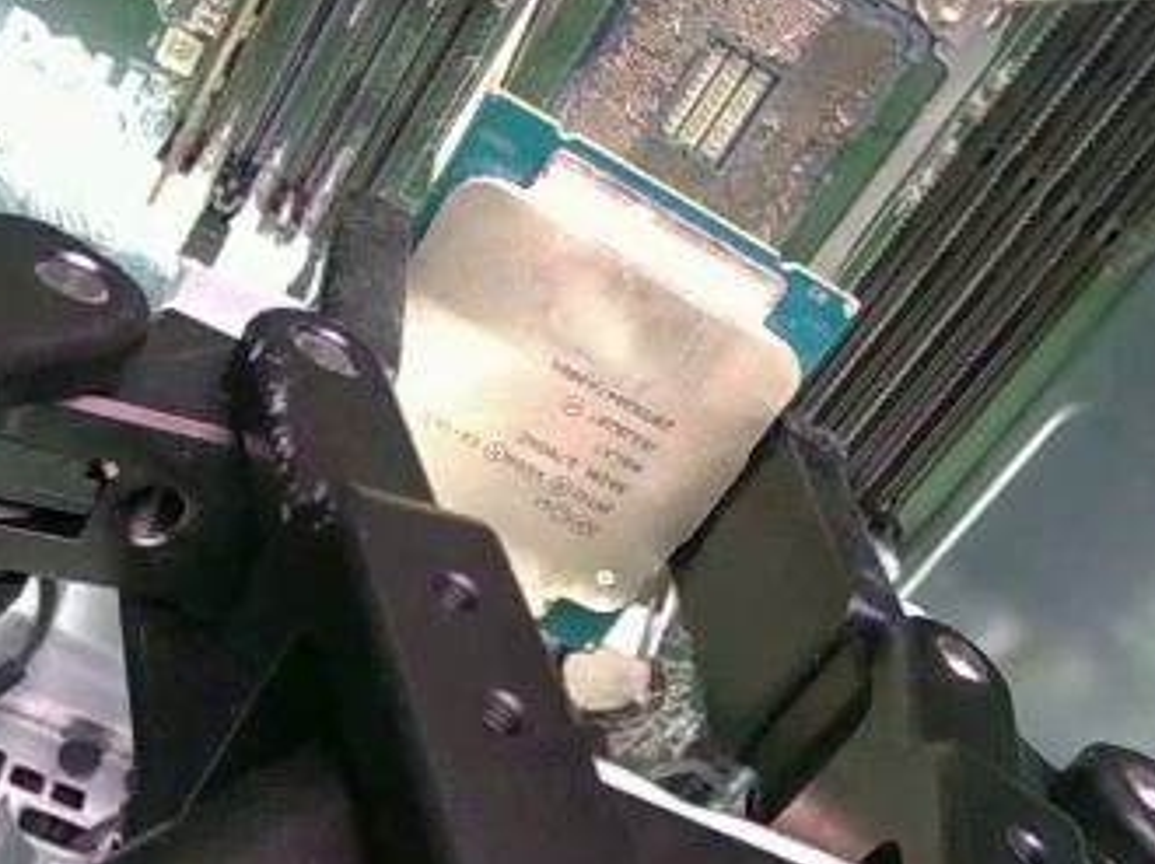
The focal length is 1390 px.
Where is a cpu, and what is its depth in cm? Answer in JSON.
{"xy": [607, 411], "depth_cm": 14.1}
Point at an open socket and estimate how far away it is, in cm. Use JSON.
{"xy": [768, 61], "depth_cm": 24.2}
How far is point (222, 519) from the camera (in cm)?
11.1
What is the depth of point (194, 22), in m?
0.237
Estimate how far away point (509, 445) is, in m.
0.143
